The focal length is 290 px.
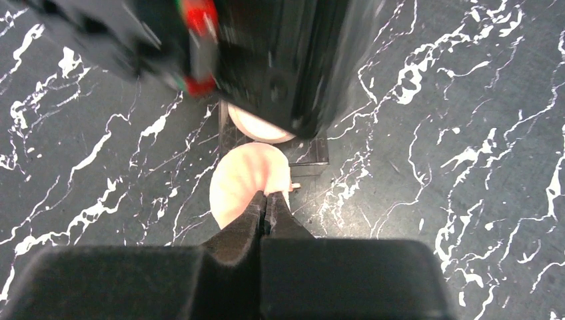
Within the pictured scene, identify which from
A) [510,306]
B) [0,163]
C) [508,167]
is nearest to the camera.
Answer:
[510,306]

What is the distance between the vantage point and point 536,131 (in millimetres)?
268

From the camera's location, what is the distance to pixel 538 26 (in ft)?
0.94

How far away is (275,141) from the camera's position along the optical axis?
24.4 centimetres

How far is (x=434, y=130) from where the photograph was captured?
272 millimetres

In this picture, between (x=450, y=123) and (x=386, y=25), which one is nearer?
(x=450, y=123)

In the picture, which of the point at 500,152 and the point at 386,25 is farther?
the point at 386,25

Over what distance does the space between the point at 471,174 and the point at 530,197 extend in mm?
54

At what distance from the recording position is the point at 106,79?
0.971 ft

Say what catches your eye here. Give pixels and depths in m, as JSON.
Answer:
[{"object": "pinched disc", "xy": [243, 180], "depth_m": 0.150}]

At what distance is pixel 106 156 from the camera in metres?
0.28

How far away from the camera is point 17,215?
0.27 m

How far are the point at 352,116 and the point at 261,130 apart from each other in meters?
0.10

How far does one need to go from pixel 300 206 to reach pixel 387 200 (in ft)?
0.26

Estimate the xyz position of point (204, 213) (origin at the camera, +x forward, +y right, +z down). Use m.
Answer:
(0.267, -0.073, 0.046)

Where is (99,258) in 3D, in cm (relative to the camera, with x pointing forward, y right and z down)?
(3.2, -2.0, 1.1)

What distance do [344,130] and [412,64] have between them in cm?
9.7

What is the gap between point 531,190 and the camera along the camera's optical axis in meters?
0.26
